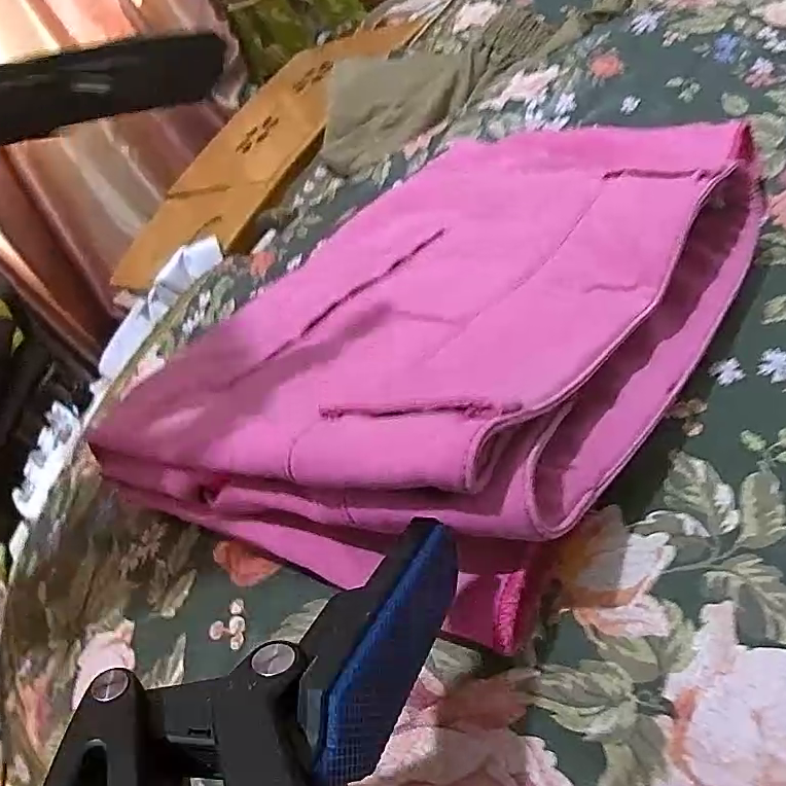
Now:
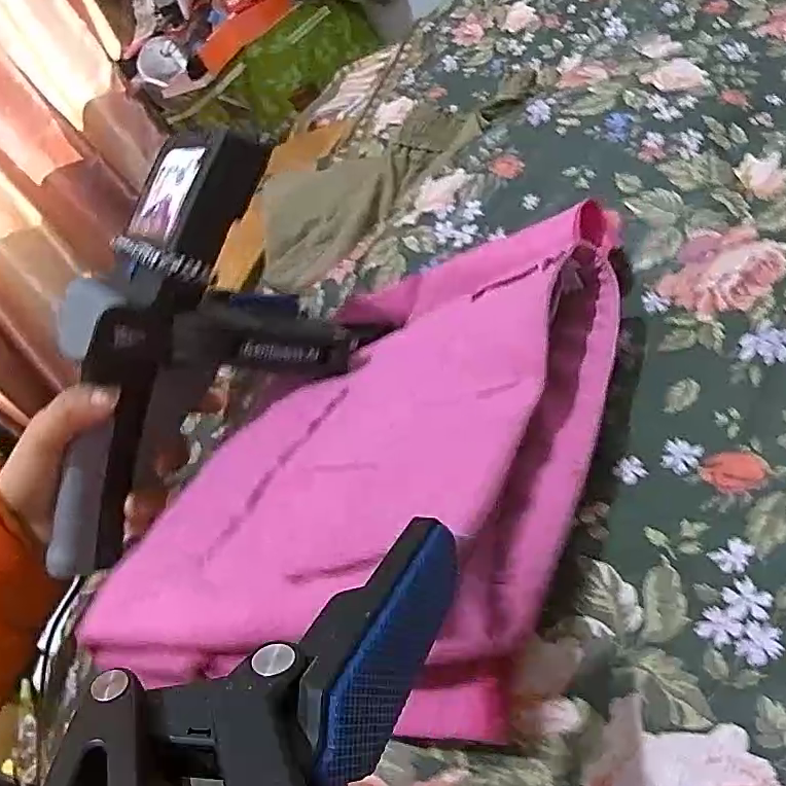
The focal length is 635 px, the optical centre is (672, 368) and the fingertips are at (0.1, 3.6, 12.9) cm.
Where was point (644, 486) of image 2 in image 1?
[740, 389]
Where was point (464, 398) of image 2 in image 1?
[572, 280]
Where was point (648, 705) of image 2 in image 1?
[743, 615]
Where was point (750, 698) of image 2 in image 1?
out of view
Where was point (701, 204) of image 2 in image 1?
out of view
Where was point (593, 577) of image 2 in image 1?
[687, 473]
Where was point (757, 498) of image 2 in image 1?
out of view
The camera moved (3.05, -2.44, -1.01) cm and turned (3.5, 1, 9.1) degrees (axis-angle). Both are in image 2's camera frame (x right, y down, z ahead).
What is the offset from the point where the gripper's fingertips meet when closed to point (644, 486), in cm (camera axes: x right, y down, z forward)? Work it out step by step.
Same point in image 1: (740, 389)
Lens distortion: small
With the camera's turn undone = (740, 389) rotated by (-3.5, -1, -9.1) degrees = (735, 418)
Shift in x = 735 - 644 = 91 px
Pixels from centre = 735 - 672 = 63 px
Depth = (focal length * move right - pixels from centre * move ahead) / shift = (635 * 3.05 - 63 * (-1.01)) / 91 = (1936.75 - (-63.63)) / 91 = 2000.38 / 91 = 22.0 cm
Right of the camera = (x - centre x) * depth / focal length = (644 - 672) * 22.0 / 635 = -1.0 cm
Down from the camera = (y - centre y) * depth / focal length = (486 - 368) * 22.0 / 635 = 4.1 cm
From the fingertips = (right, down, depth) - fingertips = (-1.0, 4.1, 22.0) - (0.1, 3.6, 12.9) = (-1.1, 0.5, 9.1) cm
Between the fingers? no
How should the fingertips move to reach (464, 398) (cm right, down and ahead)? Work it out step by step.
Same point in image 1: (572, 280)
Lens distortion: small
With the camera's turn undone = (572, 280) rotated by (-3.5, -1, -9.1) degrees = (552, 337)
Shift in x = 552 - 464 = 88 px
Pixels from centre = 552 - 672 = -120 px
Depth = (focal length * move right - pixels from centre * move ahead) / shift = (635 * 3.05 - (-120) * (-1.01)) / 88 = (1936.75 - 121.2) / 88 = 1815.55 / 88 = 20.6 cm
Right of the camera ≈ -7.1 cm
Down from the camera ≈ 1.0 cm
From the fingertips = (right, down, depth) - fingertips = (-7.1, 1.0, 20.6) - (0.1, 3.6, 12.9) = (-7.2, -2.6, 7.7) cm
Between the fingers? no
